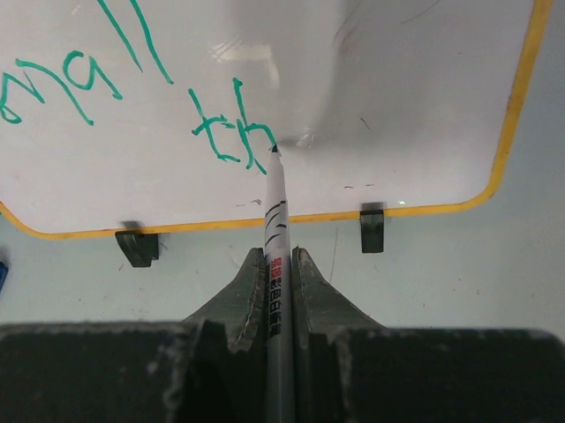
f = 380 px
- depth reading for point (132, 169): 9 in.
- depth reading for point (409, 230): 9 in.
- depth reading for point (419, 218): 9 in.
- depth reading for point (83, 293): 11 in.
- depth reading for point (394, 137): 7 in.
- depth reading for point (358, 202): 9 in.
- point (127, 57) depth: 7 in.
